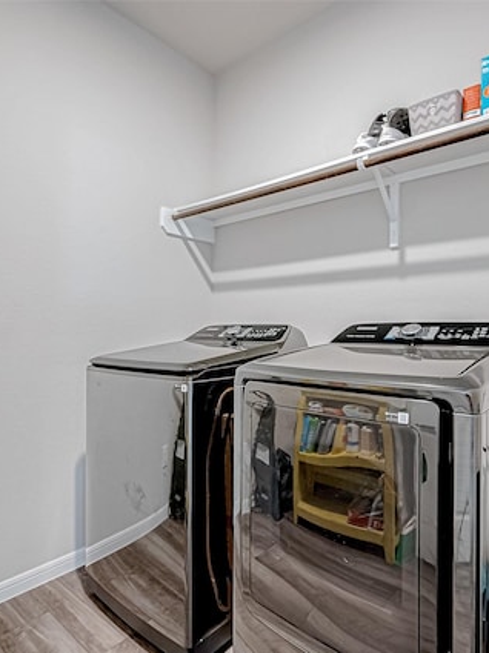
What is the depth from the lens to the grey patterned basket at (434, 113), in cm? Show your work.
Opposite edges: (409, 121), (462, 103)
True size across the view ≈ 20.3 cm
Size in pixels = √((462 - 409)² + (121 - 103)²) = 56 px
Focal length ≈ 440 px
Depth = focal length × true size / size in pixels = 440 × 20.3 / 56 = 159.5 cm
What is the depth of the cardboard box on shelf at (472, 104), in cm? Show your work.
Opposite edges: (471, 85), (471, 118)
True size across the view ≈ 11.9 cm
Size in pixels = 118 - 85 = 33 px
Depth = focal length × true size / size in pixels = 440 × 11.9 / 33 = 158.7 cm
